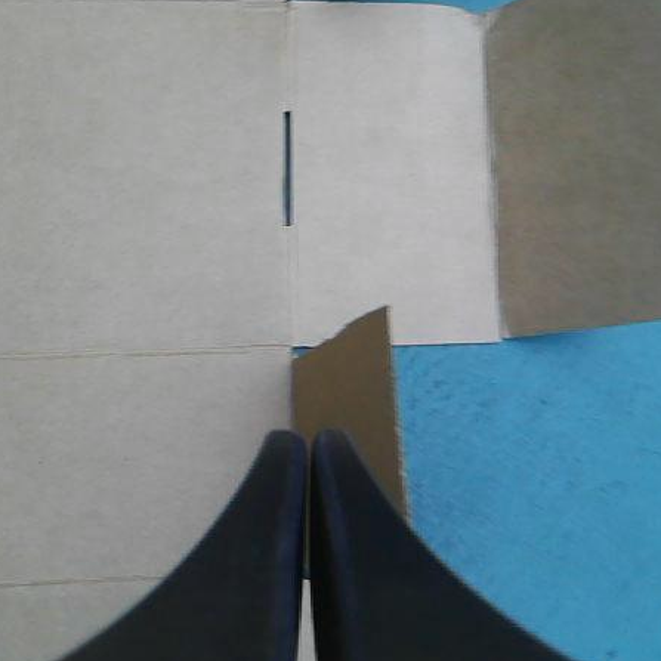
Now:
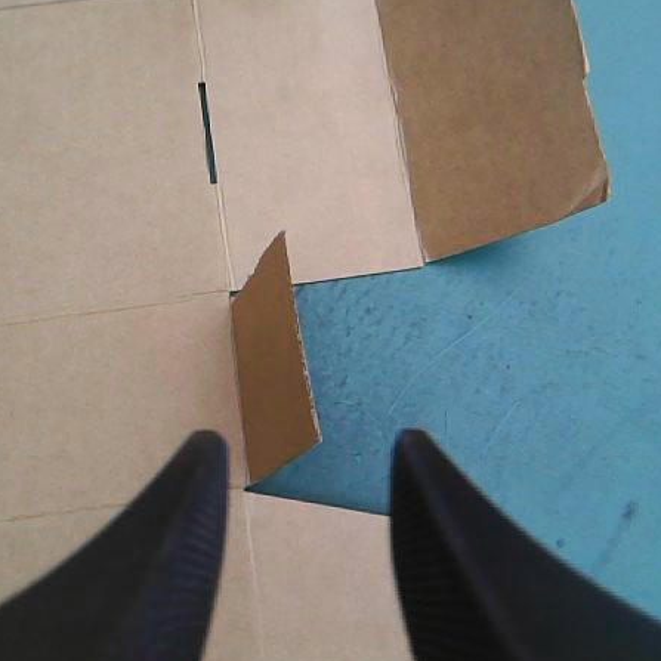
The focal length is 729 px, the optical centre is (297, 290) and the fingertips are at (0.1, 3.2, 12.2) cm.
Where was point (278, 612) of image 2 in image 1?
out of view
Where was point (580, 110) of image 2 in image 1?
out of view
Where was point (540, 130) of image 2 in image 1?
[659, 219]
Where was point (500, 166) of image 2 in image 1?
[606, 249]
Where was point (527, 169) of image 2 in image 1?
[637, 258]
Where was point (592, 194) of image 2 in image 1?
out of view
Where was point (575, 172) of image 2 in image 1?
out of view
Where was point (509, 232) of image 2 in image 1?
[606, 322]
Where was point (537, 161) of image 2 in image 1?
[650, 252]
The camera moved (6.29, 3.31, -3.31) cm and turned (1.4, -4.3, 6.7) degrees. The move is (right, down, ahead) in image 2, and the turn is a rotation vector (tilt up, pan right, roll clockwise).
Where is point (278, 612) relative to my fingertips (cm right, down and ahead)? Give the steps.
In image 1: out of view, so can't triangulate
Estimated depth: about 34.2 cm
Right of the camera = (x - centre x) * depth / focal length = (278 - 297) * 34.2 / 729 = -0.9 cm
Down from the camera = (y - centre y) * depth / focal length = (612 - 290) * 34.2 / 729 = 15.1 cm
Offset = (right, down, depth) - fingertips = (-0.9, 15.1, 34.2) - (0.1, 3.2, 12.2) = (-1.0, 11.9, 22.0) cm
Between the fingers? no
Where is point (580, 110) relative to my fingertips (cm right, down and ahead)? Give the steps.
In image 1: out of view, so can't triangulate
Estimated depth: about 32.8 cm
Right of the camera = (x - centre x) * depth / focal length = (580 - 297) * 32.8 / 729 = 12.7 cm
Down from the camera = (y - centre y) * depth / focal length = (110 - 290) * 32.8 / 729 = -8.1 cm
Offset = (right, down, depth) - fingertips = (12.7, -8.1, 32.8) - (0.1, 3.2, 12.2) = (12.6, -11.3, 20.6) cm
Between the fingers? no
